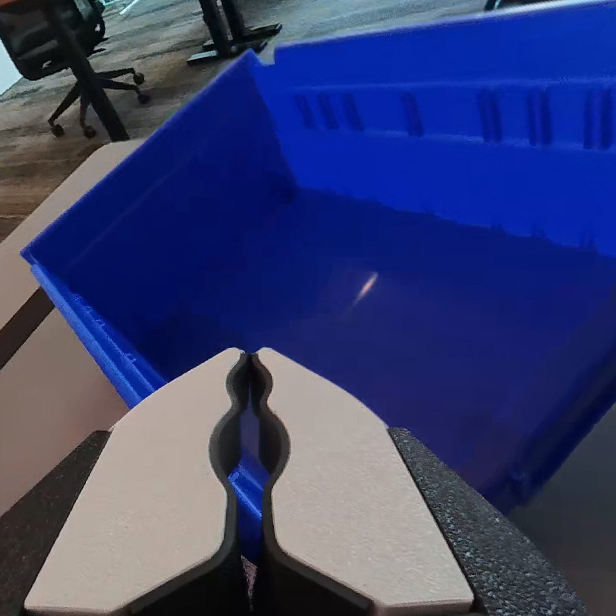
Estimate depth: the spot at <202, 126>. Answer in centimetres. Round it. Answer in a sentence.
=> The estimated depth of the spot at <202, 126> from the camera is 35 centimetres.
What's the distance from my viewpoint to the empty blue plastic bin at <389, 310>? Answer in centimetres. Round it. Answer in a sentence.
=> The z-distance from the camera to the empty blue plastic bin at <389, 310> is 28 centimetres.
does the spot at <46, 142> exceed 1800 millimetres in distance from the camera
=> Yes
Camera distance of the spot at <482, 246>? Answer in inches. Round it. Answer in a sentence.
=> The spot at <482, 246> sits 11 inches from the camera.
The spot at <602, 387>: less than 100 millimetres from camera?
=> No
